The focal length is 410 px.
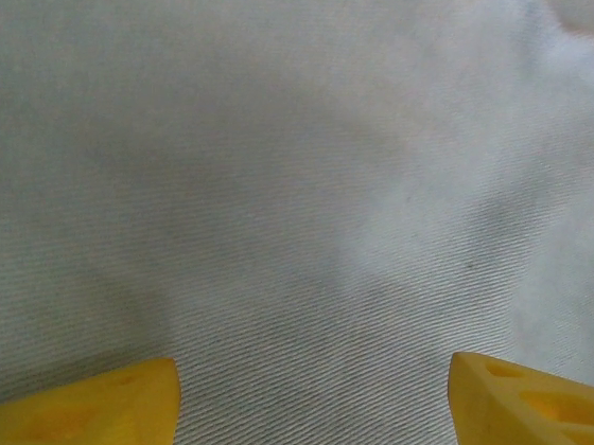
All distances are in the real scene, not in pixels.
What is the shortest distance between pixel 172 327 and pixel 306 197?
2.15 inches

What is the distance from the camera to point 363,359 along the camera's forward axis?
126 mm

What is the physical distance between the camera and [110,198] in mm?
109

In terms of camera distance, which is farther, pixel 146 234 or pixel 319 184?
pixel 319 184

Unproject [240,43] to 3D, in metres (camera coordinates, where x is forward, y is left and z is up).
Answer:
(0.127, 0.017, 0.055)

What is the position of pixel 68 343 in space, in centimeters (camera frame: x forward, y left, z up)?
(10.0, 5.5, -2.9)

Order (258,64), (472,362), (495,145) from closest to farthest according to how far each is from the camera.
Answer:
1. (472,362)
2. (258,64)
3. (495,145)

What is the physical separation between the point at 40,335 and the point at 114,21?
0.275 feet

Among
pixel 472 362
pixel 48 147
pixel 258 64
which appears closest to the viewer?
pixel 472 362

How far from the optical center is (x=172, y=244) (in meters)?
0.112

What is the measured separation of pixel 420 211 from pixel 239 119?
0.231 feet

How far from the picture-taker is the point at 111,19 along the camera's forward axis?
0.113 meters

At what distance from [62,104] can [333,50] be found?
0.084 metres

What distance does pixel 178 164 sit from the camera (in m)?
0.117

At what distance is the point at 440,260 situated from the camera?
146mm

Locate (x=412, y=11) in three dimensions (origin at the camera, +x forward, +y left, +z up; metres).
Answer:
(0.146, -0.041, 0.076)

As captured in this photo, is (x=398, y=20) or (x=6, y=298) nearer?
(x=6, y=298)

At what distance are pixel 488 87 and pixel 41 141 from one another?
0.153 metres

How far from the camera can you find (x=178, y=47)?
0.120 m

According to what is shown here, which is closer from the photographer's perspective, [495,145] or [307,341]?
[307,341]

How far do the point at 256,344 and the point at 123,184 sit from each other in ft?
0.186

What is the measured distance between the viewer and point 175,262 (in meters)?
0.111

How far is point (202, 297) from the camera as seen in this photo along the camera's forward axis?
112 millimetres
